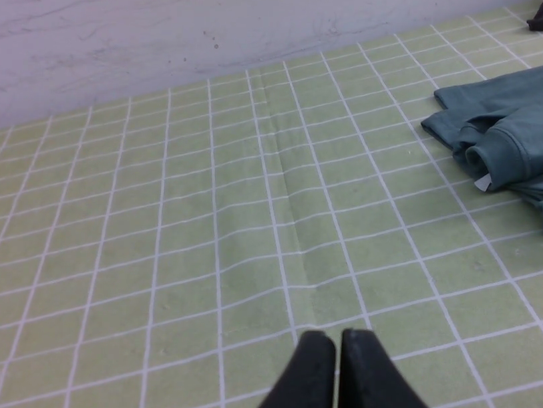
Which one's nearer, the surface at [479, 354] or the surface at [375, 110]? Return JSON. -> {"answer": "surface at [479, 354]"}
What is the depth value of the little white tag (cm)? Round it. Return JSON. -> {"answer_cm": 44}
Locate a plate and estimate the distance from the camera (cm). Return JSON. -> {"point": null, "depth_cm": null}
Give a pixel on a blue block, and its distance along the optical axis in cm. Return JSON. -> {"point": null, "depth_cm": null}
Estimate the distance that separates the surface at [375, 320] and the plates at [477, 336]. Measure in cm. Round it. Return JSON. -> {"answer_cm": null}
